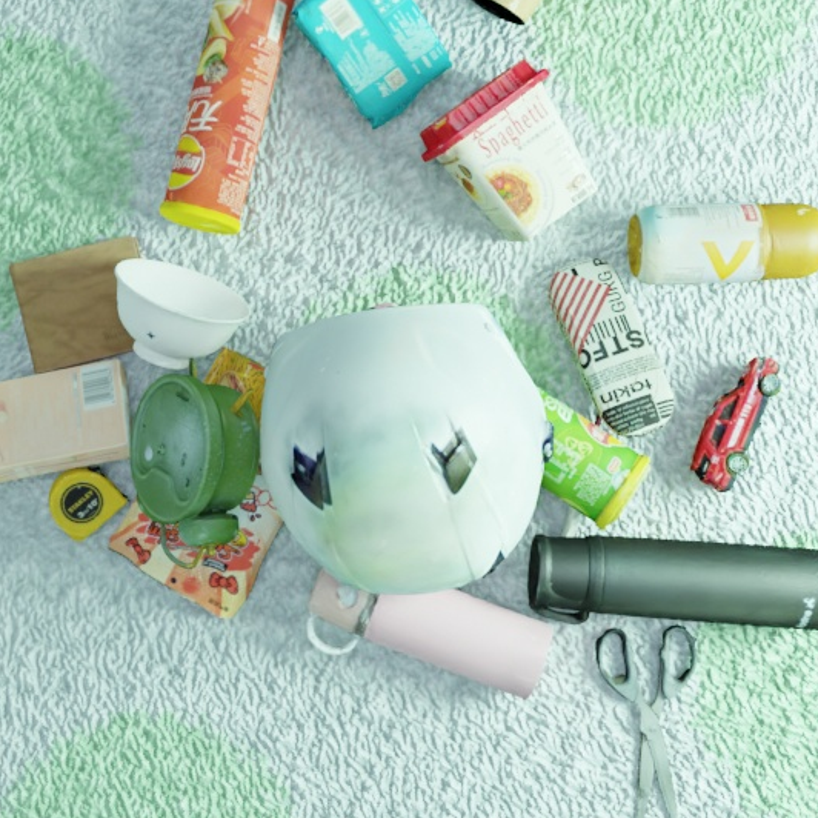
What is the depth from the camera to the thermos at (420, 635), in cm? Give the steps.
Edge pixels: (308, 603), (548, 655)
True size across the view ≈ 20.4 cm
Size in the image = √((548 − 308)² + (655 − 603)²) = 246 px
Focal length ≈ 1410 px
Depth = focal length × true size / size in the image = 1410 × 20.4 / 246 = 116.9 cm
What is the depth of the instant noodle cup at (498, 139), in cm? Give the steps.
Edge pixels: (424, 159), (548, 71)
True size across the view ≈ 12.8 cm
Size in the image = √((548 − 424)² + (159 − 71)²) = 152 px
Depth = focal length × true size / size in the image = 1410 × 12.8 / 152 = 118.7 cm
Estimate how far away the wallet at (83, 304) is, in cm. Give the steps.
Edge pixels: (12, 284), (140, 253)
True size across the view ≈ 11.5 cm
Size in the image = √((140 − 12)² + (284 − 253)²) = 132 px
Depth = focal length × true size / size in the image = 1410 × 11.5 / 132 = 122.8 cm
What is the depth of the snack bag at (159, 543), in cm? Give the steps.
Edge pixels: (261, 364), (141, 571)
True size across the view ≈ 20.3 cm
Size in the image = √((261 − 141)² + (571 − 364)²) = 239 px
Depth = focal length × true size / size in the image = 1410 × 20.3 / 239 = 119.8 cm
